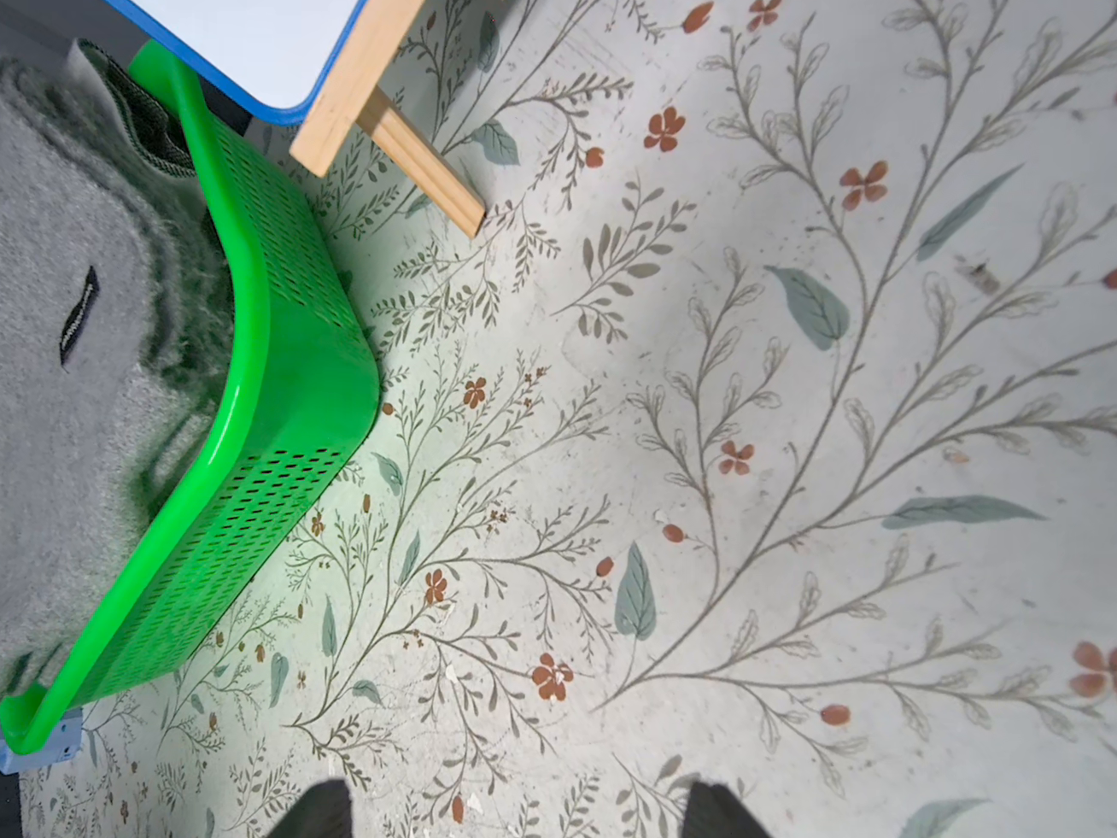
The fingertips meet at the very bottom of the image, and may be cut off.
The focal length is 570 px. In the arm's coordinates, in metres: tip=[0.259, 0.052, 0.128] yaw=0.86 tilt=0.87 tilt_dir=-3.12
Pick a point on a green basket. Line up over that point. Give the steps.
Green basket: pixel (300, 395)
Where the gripper would land: (758, 696)
Error right in the image ~ -0.179 m
Error up in the image ~ 0.113 m
Image right, in the arm's axes = (cos(yaw), sin(yaw)) = (cos(0.86), sin(0.86)) = (0.652, 0.758)
Image up, in the arm's axes = (-sin(yaw), cos(yaw)) = (-0.758, 0.652)
Move = error right * image right + error up * image up = -0.179 * (0.652, 0.758) + 0.113 * (-0.758, 0.652) = (-0.202, -0.062) m
New position = tip + move = (0.259, 0.052) + (-0.202, -0.062) = (0.057, -0.010) m
Distance to move = sqrt((-0.202)**2 + (-0.062)**2) = 0.211 m
Already lined up (within 0.02 m)? 0.211 >= 0.02, so no
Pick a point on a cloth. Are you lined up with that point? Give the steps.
Cloth: pixel (83, 366)
Where the gripper would land: (758, 696)
Error right in the image ~ -0.270 m
Error up in the image ~ 0.129 m
Image right, in the arm's axes = (cos(yaw), sin(yaw)) = (cos(0.86), sin(0.86)) = (0.652, 0.758)
Image up, in the arm's axes = (-sin(yaw), cos(yaw)) = (-0.758, 0.652)
Move = error right * image right + error up * image up = -0.270 * (0.652, 0.758) + 0.129 * (-0.758, 0.652) = (-0.274, -0.121) m
New position = tip + move = (0.259, 0.052) + (-0.274, -0.121) = (-0.015, -0.069) m
Distance to move = sqrt((-0.274)**2 + (-0.121)**2) = 0.300 m
Lined up (within 0.02 m)? 0.300 >= 0.02, so no
